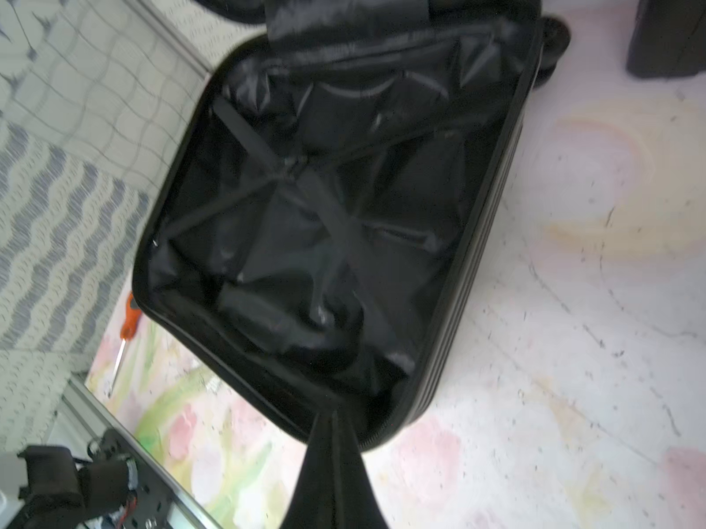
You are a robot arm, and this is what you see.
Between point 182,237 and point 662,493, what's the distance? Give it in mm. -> Roughly 517 millimetres
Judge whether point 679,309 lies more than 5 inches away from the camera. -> Yes
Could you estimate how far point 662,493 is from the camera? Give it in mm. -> Roughly 223 millimetres
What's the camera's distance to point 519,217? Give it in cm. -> Roughly 30.8 centimetres
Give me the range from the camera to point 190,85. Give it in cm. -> Roughly 69.4 centimetres
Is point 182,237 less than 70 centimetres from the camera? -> Yes
